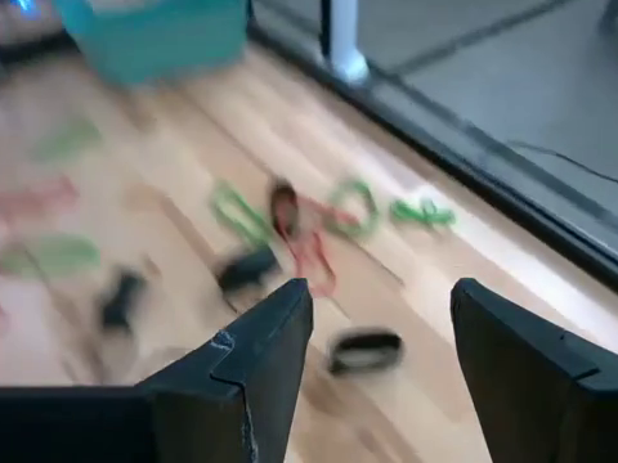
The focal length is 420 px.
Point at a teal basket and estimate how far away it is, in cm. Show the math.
Pixel: (162, 40)
Opposite edges: (76, 42), (245, 42)
Apparent size = 245 - 76 = 169 px
Actual size ≈ 18.3 cm
Distance from the camera = focal length * actual size / apparent size = 420 * 18.3 / 169 = 45.5 cm
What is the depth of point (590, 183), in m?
1.601
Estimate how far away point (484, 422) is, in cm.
8.8
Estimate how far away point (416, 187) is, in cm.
41.1
